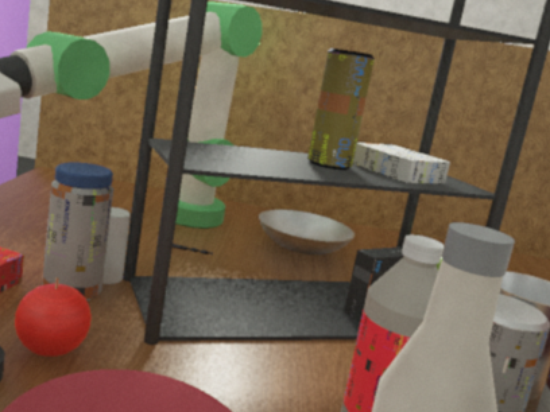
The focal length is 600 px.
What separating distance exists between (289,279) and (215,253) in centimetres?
12.0

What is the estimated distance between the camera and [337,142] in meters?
0.685

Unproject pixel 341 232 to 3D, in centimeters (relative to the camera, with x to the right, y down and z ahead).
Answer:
(11.0, 4.3, 101.7)

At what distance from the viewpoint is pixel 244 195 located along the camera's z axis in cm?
118.7

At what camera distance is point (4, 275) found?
0.635 metres

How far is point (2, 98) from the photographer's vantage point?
2.115 ft

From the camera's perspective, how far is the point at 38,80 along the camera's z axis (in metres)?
0.711

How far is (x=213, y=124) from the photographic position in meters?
0.960

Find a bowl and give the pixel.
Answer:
[305,229]

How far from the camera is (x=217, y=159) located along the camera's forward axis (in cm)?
63.5

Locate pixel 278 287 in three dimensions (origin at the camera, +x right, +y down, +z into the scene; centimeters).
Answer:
(0.3, 10.6, 79.1)

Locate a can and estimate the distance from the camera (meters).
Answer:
(340, 108), 0.675 meters

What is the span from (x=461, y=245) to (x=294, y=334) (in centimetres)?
39.8

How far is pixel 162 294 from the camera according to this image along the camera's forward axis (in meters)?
0.584
